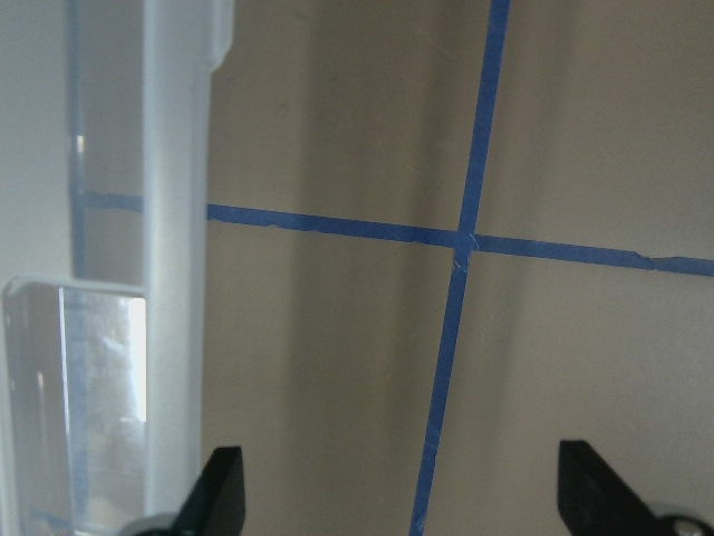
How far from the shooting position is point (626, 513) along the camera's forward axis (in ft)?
0.360

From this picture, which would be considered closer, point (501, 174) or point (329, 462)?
point (501, 174)

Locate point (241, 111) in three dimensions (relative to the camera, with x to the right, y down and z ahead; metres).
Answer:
(-0.067, -0.090, 0.296)

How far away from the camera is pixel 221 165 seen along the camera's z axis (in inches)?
12.01

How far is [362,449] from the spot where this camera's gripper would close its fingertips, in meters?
0.202

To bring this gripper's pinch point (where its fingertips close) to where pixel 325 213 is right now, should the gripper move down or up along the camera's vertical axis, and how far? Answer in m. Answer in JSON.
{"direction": "up", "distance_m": 0.090}

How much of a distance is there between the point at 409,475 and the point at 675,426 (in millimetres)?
177

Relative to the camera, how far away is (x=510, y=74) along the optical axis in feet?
0.940

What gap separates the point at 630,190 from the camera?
30.0 centimetres

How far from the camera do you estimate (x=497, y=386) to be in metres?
0.336

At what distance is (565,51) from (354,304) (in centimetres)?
18.7

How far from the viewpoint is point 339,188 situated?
306 millimetres

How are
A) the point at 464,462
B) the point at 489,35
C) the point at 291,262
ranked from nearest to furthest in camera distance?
the point at 489,35, the point at 291,262, the point at 464,462

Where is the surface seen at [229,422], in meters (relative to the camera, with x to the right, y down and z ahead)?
(-0.087, 0.104, 0.349)

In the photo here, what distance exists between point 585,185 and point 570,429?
0.159 metres

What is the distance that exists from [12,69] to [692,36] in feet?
1.241

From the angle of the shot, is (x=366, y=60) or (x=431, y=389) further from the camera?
(x=431, y=389)

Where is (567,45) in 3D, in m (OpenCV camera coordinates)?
(0.113, -0.121, 0.282)

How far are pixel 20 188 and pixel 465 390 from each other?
30.2 cm

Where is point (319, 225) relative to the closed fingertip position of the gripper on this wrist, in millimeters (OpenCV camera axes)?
(-36, -84, 152)

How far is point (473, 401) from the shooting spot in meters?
0.339

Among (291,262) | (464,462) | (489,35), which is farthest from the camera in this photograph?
(464,462)

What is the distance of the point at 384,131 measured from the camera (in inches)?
11.68

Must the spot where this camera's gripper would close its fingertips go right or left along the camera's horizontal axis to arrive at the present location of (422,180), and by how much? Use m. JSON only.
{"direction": "right", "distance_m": 0.025}

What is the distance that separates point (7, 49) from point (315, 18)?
176 mm

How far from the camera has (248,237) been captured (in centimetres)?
31.6

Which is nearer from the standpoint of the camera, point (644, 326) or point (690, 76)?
point (690, 76)
